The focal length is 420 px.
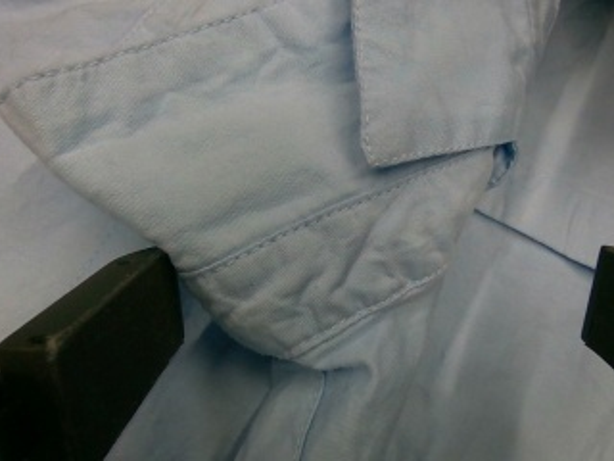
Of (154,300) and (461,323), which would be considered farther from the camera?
(461,323)

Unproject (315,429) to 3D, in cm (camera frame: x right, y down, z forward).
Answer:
(0.2, 4.6, 9.6)

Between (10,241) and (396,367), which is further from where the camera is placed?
(10,241)

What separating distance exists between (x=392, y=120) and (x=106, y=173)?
57 mm

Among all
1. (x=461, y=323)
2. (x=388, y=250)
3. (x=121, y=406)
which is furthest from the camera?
(x=461, y=323)

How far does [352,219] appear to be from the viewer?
8.9 cm

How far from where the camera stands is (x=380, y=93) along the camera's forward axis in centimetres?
8.5

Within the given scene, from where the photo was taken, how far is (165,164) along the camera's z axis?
3.29 inches

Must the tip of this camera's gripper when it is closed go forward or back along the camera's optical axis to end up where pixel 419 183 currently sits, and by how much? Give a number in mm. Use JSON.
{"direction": "back", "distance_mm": 21}

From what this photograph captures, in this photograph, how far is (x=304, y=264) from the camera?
0.288ft

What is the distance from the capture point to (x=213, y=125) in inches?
3.39

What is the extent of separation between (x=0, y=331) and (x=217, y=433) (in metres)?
0.065

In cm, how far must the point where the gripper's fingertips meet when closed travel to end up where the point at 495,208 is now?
4.7

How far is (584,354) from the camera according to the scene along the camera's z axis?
11.3cm

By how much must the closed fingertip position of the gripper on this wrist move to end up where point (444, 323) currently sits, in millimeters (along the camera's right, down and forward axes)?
(19, 19, 5)

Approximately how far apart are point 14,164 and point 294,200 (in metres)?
0.104

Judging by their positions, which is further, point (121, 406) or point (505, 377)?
point (505, 377)

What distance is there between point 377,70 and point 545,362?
3.64 inches

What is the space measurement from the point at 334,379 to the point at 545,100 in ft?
0.407

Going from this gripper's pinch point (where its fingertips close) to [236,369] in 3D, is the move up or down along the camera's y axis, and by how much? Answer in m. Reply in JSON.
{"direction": "down", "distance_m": 0.027}

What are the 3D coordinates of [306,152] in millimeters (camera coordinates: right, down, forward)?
(0, -16, 87)

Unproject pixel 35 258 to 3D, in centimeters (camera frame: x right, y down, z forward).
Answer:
(-7.8, 0.8, 12.7)

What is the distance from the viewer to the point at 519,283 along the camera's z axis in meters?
0.121

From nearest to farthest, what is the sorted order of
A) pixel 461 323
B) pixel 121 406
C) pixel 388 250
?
pixel 121 406
pixel 388 250
pixel 461 323

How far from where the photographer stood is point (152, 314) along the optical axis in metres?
0.079

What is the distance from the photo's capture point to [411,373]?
10.2cm
